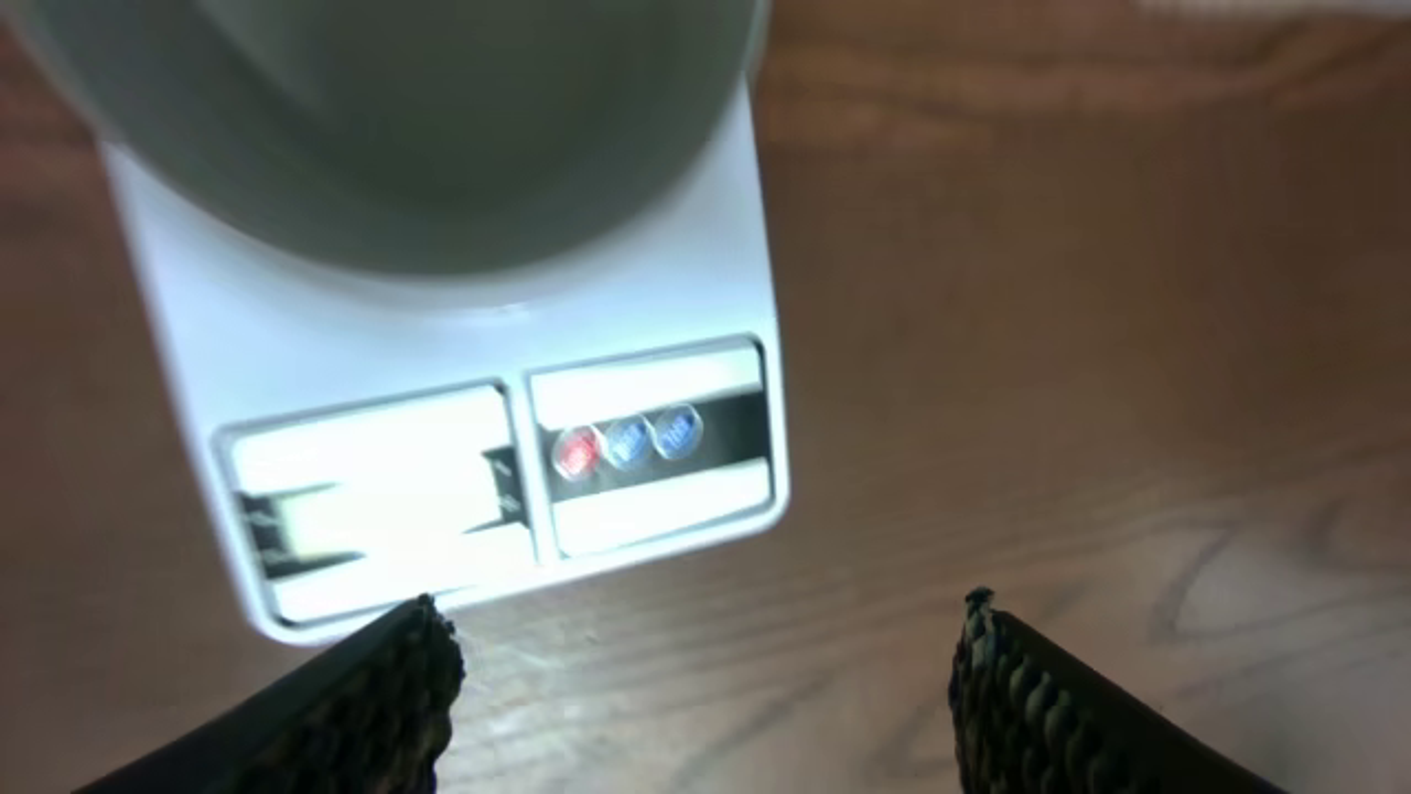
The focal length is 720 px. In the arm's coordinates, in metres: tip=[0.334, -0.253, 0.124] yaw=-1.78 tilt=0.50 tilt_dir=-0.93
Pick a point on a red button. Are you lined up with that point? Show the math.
Red button: at (576, 448)
Going straight down, the gripper lands at: (569, 485)
Gap right in the picture ≈ 0.002 m
Gap up in the picture ≈ 0.011 m
Picture right, in the arm's axes = (cos(yaw), sin(yaw)) = (cos(-1.78), sin(-1.78)) = (-0.208, -0.978)
Picture up, in the arm's axes = (-sin(yaw), cos(yaw)) = (0.978, -0.208)
Move = gap right × picture right + gap up × picture up = 0.002 × (-0.208, -0.978) + 0.011 × (0.978, -0.208) = (0.010, -0.004) m
New position = tip + move = (0.334, -0.253) + (0.010, -0.004) = (0.344, -0.257) m
Distance to move = √(0.010² + (-0.004)²) = 0.011 m
Lined up (within 0.02 m)? 0.011 < 0.02, so yes
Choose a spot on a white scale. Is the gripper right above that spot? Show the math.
White scale: at (481, 437)
Going straight down, the gripper lands at: (569, 485)
Gap right in the picture ≈ -0.024 m
Gap up in the picture ≈ 0.015 m
Picture right, in the arm's axes = (cos(yaw), sin(yaw)) = (cos(-1.78), sin(-1.78)) = (-0.208, -0.978)
Picture up, in the arm's axes = (-sin(yaw), cos(yaw)) = (0.978, -0.208)
Move = gap right × picture right + gap up × picture up = -0.024 × (-0.208, -0.978) + 0.015 × (0.978, -0.208) = (0.020, 0.020) m
New position = tip + move = (0.334, -0.253) + (0.020, 0.020) = (0.354, -0.233) m
Distance to move = √(0.020² + 0.020²) = 0.028 m
Lined up (within 0.02 m)? 0.028 ≥ 0.02, so no
